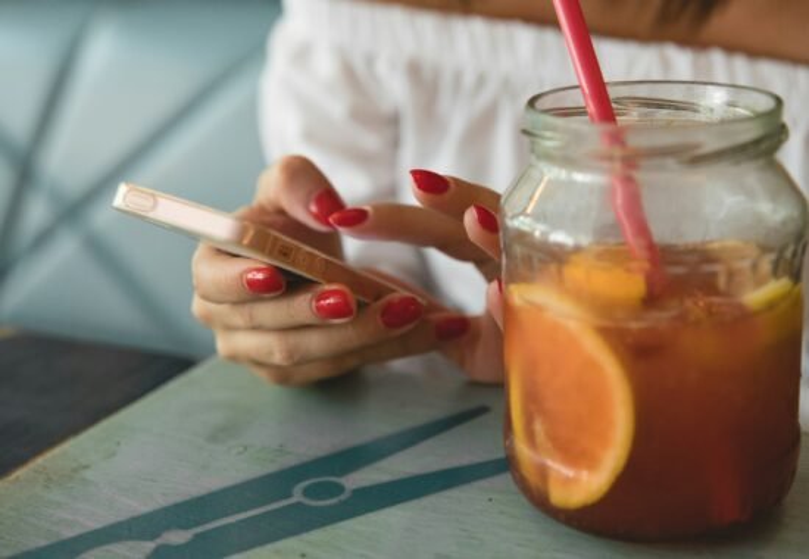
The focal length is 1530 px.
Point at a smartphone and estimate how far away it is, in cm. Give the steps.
Position in the image: (247, 239)
Endpoints: (115, 194), (400, 292)
Apparent size = √((400 - 115)² + (292 - 194)²) = 301 px
Real size ≈ 10.7 cm
Distance = focal length · real size / apparent size = 1530 · 10.7 / 301 = 54.4 cm
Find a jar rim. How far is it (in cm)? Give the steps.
Position in the image: (656, 83)
Endpoints: (527, 103), (780, 100)
Apparent size = √((780 - 527)² + (103 - 100)²) = 253 px
Real size ≈ 8.1 cm
Distance = focal length · real size / apparent size = 1530 · 8.1 / 253 = 49.0 cm
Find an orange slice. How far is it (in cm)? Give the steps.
Position in the image: (565, 399)
Endpoints: (536, 284), (589, 502)
Apparent size = √((589 - 536)² + (502 - 284)²) = 224 px
Real size ≈ 7.2 cm
Distance = focal length · real size / apparent size = 1530 · 7.2 / 224 = 49.2 cm
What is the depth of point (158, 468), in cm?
58.2
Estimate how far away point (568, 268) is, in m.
0.491
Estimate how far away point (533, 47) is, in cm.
77.2
